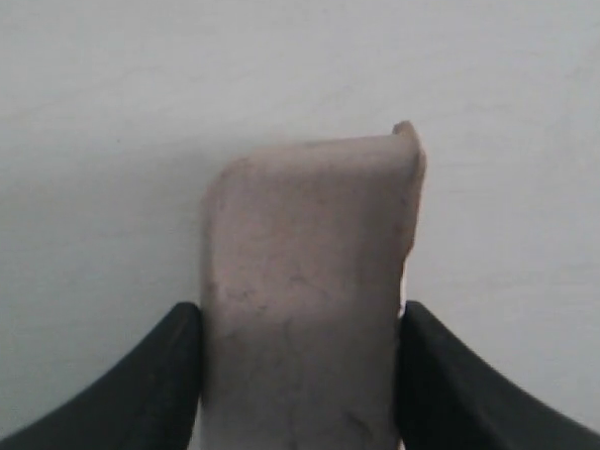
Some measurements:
the spot at [156, 300] camera distance - 176 millimeters.
distance camera to the spot at [71, 433] - 68 millimeters.
the spot at [520, 163] camera range - 173 millimeters.
lens-to-spot at [486, 225] distance - 176 millimeters.
spatial distance the spot at [156, 300] to the spot at [486, 225] - 119 millimeters.
estimated depth of the spot at [348, 267] - 102 millimeters.
